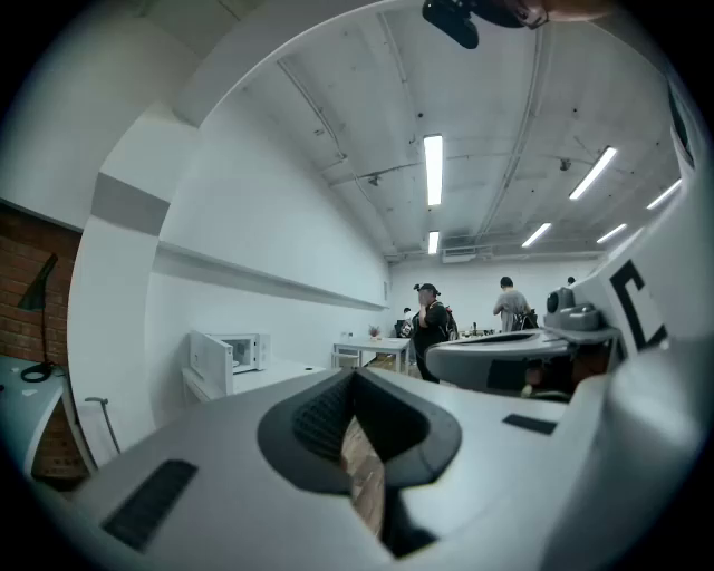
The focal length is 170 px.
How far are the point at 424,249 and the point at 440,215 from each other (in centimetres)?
144.9

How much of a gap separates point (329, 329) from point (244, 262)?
1.504m

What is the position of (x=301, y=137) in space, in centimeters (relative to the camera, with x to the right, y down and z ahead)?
(-66.0, -177.0, 158.5)

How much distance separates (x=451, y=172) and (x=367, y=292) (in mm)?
2653

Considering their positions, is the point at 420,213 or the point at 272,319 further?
the point at 420,213

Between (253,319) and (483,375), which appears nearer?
(483,375)

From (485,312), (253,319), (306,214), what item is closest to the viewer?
(253,319)

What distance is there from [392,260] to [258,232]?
4577mm

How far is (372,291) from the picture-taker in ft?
11.789

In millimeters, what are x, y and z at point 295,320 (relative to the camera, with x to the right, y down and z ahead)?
(-662, 390, 1724)

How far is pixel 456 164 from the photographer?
206.7 cm

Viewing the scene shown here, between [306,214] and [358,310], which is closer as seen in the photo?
[306,214]

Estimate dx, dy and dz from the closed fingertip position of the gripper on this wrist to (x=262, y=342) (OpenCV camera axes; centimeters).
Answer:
(-63.9, 34.1, 90.1)

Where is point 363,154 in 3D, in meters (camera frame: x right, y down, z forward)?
(0.088, -1.783, 1.961)

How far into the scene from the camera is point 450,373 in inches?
3.97

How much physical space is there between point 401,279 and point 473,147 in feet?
13.163

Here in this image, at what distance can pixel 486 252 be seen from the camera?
4044mm

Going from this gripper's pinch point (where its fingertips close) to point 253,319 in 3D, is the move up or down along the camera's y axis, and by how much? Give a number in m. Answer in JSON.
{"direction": "down", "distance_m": 0.245}

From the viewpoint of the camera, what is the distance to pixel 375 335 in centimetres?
256.9

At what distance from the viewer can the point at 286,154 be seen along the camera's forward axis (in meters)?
1.524

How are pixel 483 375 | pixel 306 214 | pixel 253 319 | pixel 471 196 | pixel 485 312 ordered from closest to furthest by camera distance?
pixel 483 375 < pixel 253 319 < pixel 306 214 < pixel 471 196 < pixel 485 312

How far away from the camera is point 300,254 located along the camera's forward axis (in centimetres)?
169.6

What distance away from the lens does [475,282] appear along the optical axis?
14.296ft

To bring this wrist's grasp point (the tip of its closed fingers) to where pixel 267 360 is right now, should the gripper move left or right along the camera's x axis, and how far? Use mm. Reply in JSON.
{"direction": "left", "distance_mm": 625}

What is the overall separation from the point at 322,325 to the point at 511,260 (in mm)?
5587

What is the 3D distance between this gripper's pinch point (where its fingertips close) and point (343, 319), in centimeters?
260.6

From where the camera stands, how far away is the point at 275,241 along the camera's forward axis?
1.389 meters
